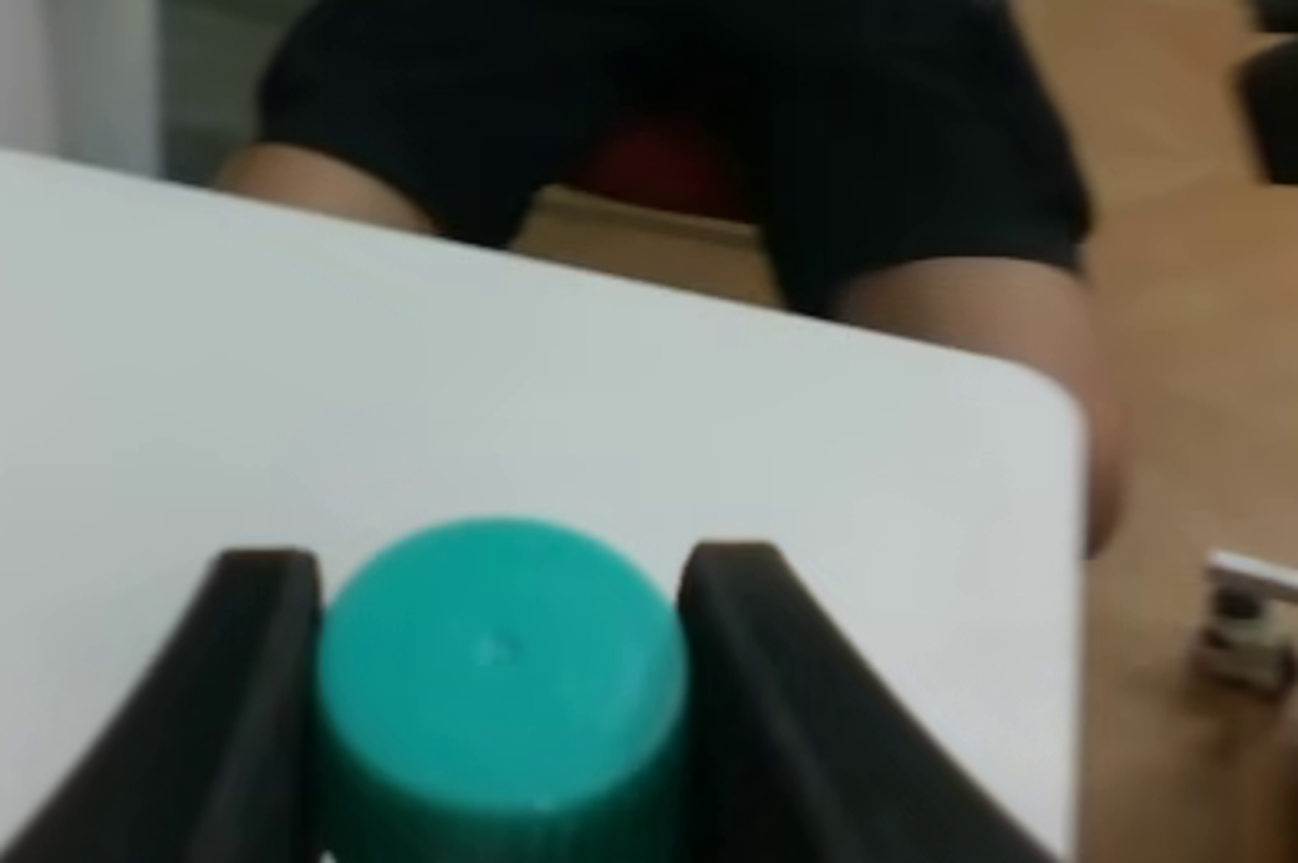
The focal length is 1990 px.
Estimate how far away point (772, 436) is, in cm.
63.5
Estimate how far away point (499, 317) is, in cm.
67.9
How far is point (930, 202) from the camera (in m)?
1.014
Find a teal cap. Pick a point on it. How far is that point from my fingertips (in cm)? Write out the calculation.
Where the fingertips would meet: at (502, 689), depth ≈ 12.4 cm
Teal cap: at (499, 653), depth ≈ 10.7 cm
Ahead = object depth - fingertip depth = 10.7 - 12.4 = -1.7 cm
Right of the fingertips ≈ -0.1 cm
Down from the fingertips ≈ -0.6 cm
Total distance = √(ahead² + right² + down²) = √((-1.7)² + (-0.1)² + (-0.6)²) = 1.8 cm
